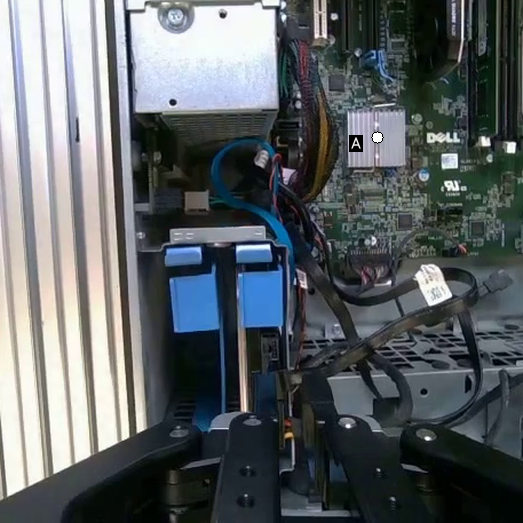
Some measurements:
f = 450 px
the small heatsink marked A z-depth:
33.3cm.
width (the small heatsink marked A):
4.3cm.
